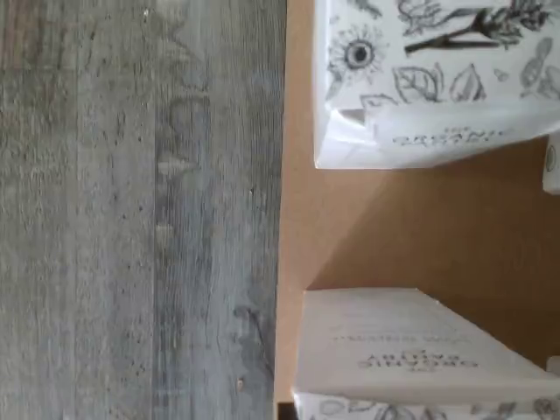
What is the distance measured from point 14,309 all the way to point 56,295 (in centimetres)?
3.2

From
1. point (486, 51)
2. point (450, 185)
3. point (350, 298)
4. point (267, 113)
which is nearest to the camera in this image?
point (486, 51)

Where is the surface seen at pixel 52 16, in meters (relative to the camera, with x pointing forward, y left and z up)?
(0.372, 0.165, 0.142)

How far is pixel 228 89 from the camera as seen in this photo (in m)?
0.372

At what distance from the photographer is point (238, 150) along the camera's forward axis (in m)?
0.373

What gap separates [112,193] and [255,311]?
0.131m

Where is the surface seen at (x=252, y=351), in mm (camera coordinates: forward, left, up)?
(378, 25, -94)

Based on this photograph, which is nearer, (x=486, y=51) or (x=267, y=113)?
(x=486, y=51)

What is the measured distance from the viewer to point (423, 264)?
30.1 centimetres

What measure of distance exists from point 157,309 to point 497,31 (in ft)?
1.035

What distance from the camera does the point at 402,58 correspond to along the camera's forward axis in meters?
0.115

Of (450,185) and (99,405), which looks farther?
(99,405)

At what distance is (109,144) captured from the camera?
37.4 cm

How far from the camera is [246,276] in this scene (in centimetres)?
37.6

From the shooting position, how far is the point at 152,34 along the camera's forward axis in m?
0.372

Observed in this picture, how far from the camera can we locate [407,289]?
0.297 m

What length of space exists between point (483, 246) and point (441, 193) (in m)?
0.038

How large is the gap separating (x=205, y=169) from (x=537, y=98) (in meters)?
0.285

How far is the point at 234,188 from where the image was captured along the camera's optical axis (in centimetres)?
37.4

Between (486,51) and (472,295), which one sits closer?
(486,51)

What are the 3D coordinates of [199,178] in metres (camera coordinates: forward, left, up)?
(0.374, 0.062, 0.029)

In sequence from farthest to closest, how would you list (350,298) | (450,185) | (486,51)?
(450,185)
(350,298)
(486,51)

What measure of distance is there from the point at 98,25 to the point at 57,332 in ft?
0.714
